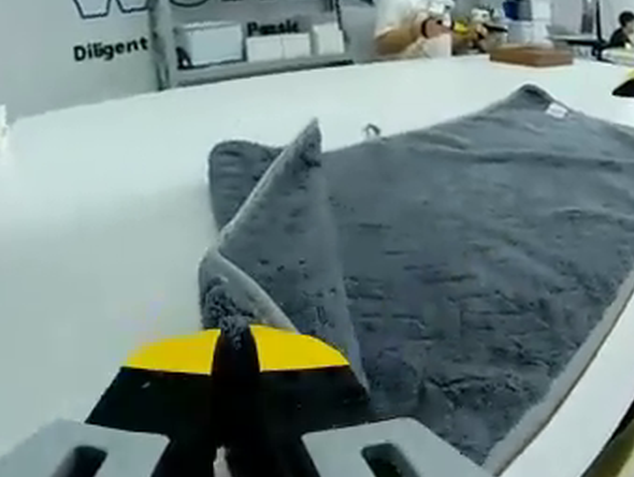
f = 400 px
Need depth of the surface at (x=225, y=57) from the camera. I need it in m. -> It's about 2.263 metres away.
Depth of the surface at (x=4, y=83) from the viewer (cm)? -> Roughly 181.8 centimetres from the viewpoint.
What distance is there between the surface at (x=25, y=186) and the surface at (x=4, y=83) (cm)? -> Somewhere around 237.2 centimetres.
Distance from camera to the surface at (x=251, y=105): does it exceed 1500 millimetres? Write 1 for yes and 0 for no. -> 0
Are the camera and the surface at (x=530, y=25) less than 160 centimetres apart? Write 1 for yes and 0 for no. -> 0
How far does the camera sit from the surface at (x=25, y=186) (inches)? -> About 14.4 inches.
